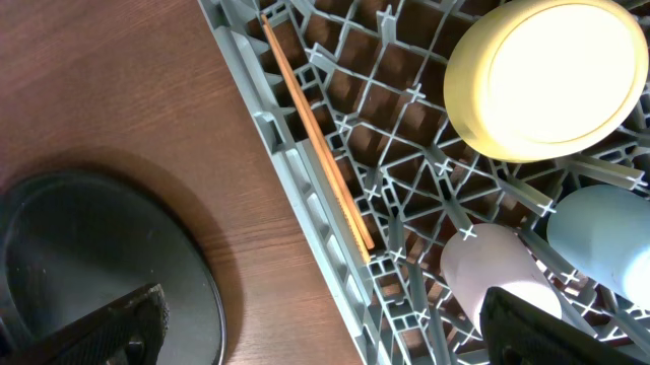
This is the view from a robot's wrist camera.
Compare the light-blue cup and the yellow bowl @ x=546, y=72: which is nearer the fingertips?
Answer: The yellow bowl.
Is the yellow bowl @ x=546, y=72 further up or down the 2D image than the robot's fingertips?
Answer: Up.
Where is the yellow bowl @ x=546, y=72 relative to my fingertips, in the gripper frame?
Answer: Right 13.7 cm, up 4.9 cm, forward 13.9 cm.
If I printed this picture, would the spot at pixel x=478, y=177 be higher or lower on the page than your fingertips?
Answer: Higher.
